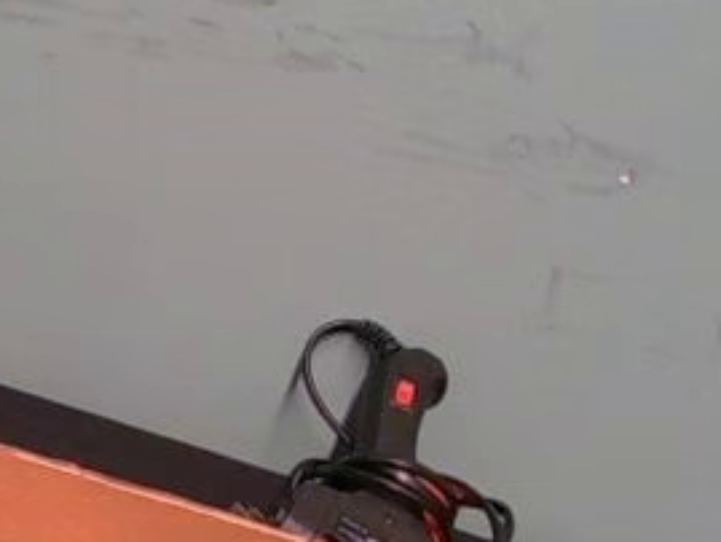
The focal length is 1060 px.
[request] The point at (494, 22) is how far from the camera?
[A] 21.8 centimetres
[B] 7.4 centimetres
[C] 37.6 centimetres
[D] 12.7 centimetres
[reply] C
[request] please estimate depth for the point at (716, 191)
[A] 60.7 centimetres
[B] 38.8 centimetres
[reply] B
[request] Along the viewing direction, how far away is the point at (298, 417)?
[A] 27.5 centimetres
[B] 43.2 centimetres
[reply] B
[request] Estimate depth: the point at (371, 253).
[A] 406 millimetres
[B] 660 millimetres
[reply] A
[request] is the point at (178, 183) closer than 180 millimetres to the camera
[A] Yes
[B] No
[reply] B
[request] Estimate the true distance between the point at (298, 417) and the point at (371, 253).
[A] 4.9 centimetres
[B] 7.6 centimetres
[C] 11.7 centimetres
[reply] B
